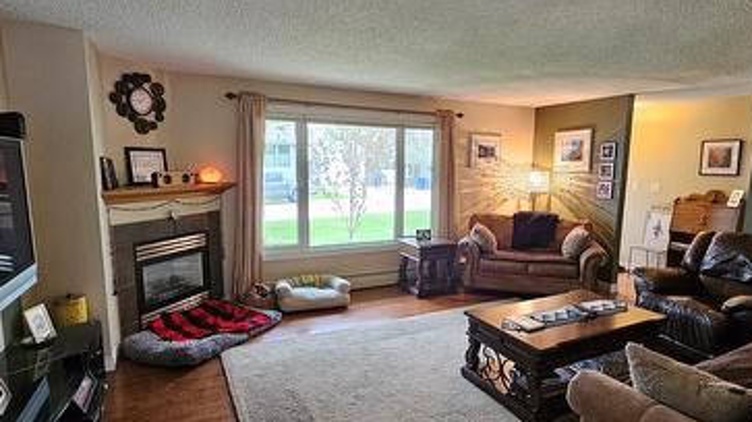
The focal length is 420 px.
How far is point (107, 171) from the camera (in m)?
3.25
